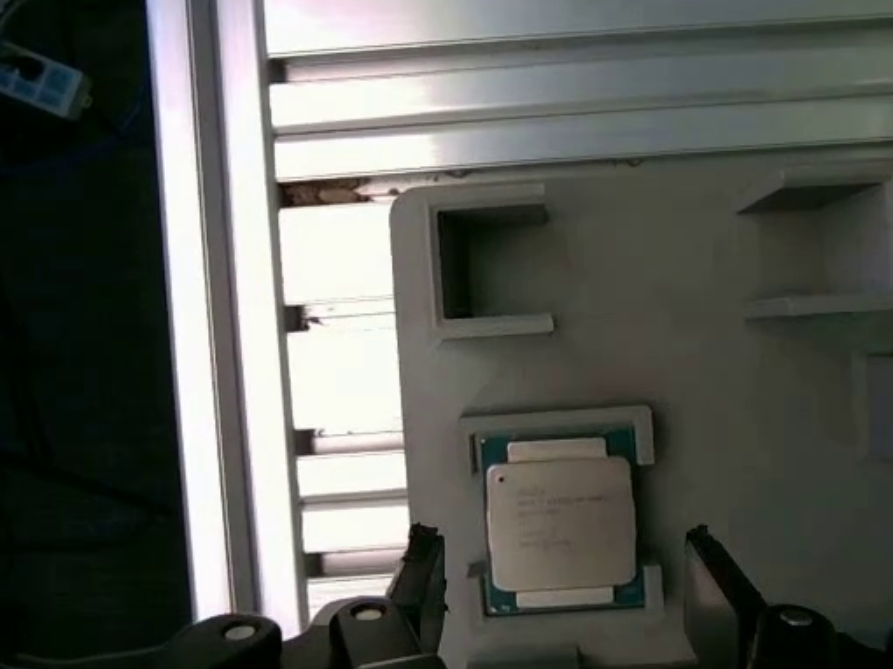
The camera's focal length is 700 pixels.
Can I get the width of the cpu at <561, 521>?
(a) 4.4 cm (b) 1.6 cm (c) 2.7 cm (d) 7.1 cm
=> (a) 4.4 cm
Give the depth of the grey holder plate at <759, 452> relative to the camera.
(a) 21.6 cm (b) 12.0 cm
=> (a) 21.6 cm
Find the real distance, not the image one, between the grey holder plate at <759, 452> and the cpu at <561, 521>.
(a) 4.6 cm (b) 3.2 cm (c) 6.7 cm (d) 9.6 cm
=> (c) 6.7 cm
